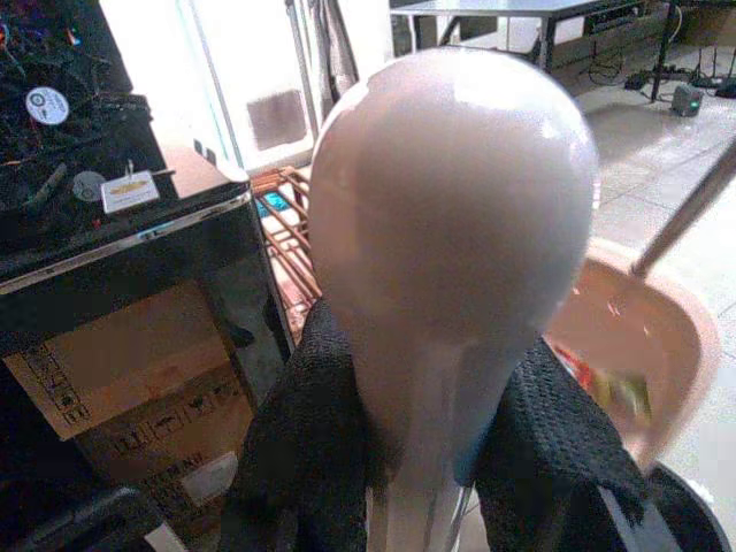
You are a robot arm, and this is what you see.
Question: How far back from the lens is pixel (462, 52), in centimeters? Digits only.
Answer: 6.2

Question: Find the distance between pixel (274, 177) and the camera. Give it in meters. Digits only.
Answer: 1.040

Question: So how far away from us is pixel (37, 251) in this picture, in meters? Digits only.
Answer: 0.397

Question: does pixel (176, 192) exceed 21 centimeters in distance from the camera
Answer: yes

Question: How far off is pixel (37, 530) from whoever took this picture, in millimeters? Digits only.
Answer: 454

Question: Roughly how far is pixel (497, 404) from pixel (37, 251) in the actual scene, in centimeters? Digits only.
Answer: 45.0

